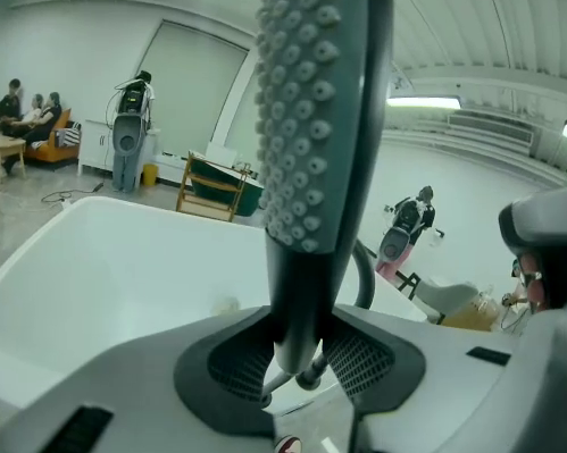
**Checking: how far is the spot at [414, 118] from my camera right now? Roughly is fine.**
241 cm

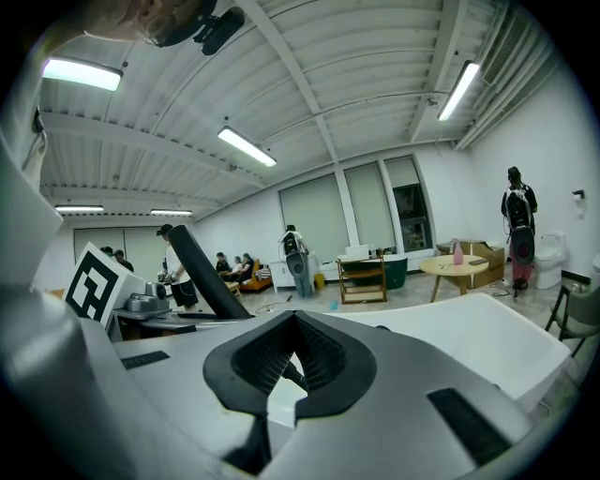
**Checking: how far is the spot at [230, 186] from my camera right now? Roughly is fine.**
333 cm

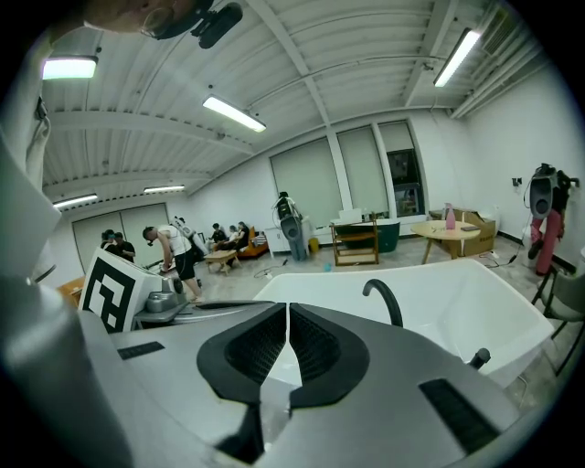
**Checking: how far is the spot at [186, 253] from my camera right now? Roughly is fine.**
183 cm

